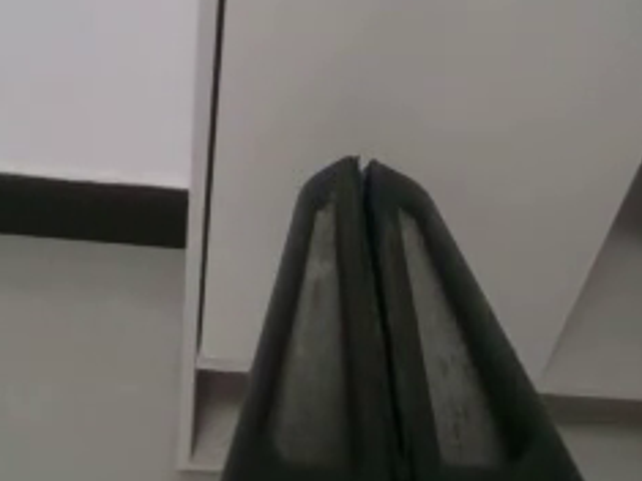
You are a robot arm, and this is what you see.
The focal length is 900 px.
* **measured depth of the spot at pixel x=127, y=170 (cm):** 92.4
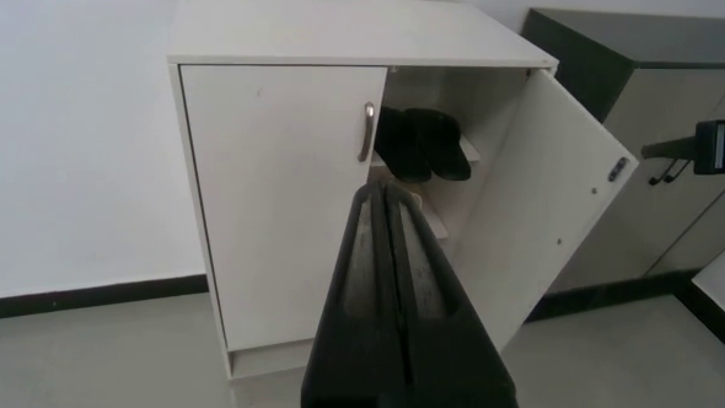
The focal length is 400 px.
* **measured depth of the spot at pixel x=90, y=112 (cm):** 78.0
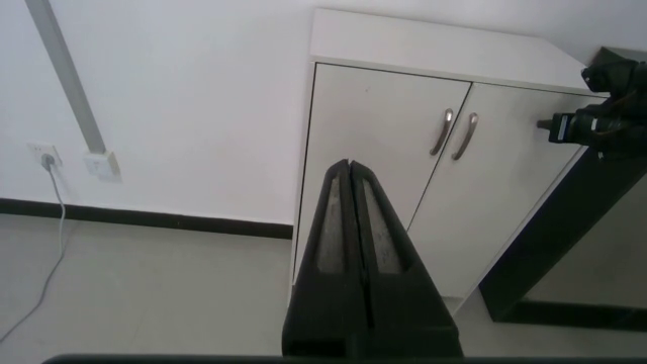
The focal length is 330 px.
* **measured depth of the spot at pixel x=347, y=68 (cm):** 54.3
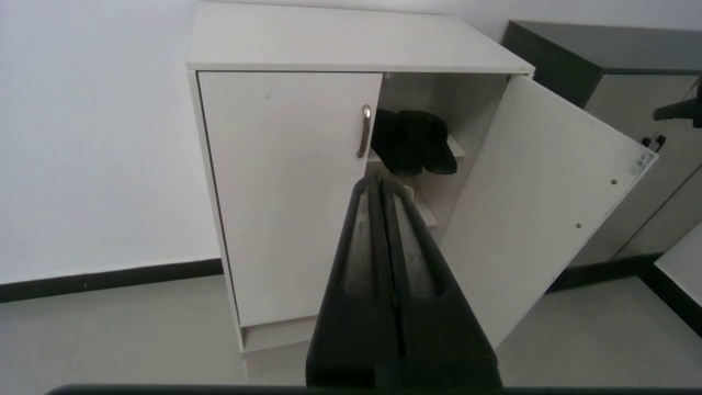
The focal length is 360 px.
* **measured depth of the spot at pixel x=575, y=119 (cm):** 57.3
